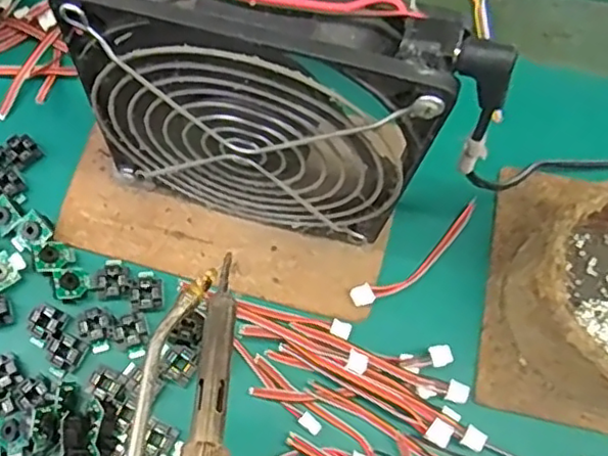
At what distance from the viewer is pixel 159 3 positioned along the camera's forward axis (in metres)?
0.182

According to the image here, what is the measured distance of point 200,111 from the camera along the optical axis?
21.7 cm

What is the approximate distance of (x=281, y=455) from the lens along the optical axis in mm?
251

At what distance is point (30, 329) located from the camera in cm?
25.8

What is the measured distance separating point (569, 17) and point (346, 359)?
214 millimetres

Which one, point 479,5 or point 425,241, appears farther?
point 479,5

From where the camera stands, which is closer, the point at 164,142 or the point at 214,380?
the point at 214,380

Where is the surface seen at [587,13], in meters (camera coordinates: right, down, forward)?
(0.138, -0.106, 0.352)

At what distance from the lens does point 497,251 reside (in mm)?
295

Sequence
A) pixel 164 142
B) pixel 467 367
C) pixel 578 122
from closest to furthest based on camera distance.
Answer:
pixel 164 142 → pixel 467 367 → pixel 578 122

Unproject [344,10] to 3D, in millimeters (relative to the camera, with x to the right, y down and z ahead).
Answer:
(10, -59, 184)

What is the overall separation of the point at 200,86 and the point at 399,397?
0.144 m

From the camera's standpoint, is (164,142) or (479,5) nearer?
(164,142)

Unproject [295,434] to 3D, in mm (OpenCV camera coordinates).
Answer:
(-4, 83, 251)

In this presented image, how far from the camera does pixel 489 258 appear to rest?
0.294m

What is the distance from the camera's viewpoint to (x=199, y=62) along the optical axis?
189 mm

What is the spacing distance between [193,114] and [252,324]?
9.3 centimetres

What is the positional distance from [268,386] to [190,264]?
6.4 centimetres

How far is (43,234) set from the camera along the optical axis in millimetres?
269

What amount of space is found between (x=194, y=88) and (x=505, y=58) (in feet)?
0.296

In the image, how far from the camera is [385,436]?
0.258 m

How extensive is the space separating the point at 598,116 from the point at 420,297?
127 millimetres

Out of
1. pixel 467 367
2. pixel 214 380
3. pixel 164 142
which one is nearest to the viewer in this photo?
pixel 214 380
